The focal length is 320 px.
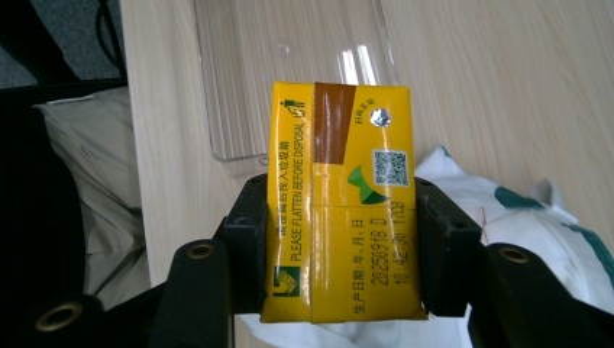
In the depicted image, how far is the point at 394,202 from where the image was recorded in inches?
3.24

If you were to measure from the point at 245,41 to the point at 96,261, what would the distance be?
29.3 cm

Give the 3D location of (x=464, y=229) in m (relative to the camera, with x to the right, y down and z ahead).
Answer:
(0.034, 0.012, 0.067)

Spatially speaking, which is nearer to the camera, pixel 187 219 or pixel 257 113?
pixel 187 219

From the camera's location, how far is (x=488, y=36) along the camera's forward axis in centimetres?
37.3

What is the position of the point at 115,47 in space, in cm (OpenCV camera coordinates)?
(-56.5, -37.4, 92.2)

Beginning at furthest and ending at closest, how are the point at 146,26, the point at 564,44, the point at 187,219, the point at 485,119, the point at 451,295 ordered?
the point at 564,44, the point at 485,119, the point at 146,26, the point at 187,219, the point at 451,295

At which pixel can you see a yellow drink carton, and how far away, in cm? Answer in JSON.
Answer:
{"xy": [341, 202], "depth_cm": 8.1}

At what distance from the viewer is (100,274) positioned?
351 mm

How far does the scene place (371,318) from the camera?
0.08 meters

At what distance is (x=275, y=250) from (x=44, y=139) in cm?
40.7

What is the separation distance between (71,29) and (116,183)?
2.815 feet

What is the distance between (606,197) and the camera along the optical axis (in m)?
0.35

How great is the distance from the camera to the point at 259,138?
312 millimetres

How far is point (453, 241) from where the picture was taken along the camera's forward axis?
67 millimetres

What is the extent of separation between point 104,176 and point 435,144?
37.9cm

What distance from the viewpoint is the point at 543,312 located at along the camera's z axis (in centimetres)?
4.9

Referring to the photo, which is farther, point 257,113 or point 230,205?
point 257,113
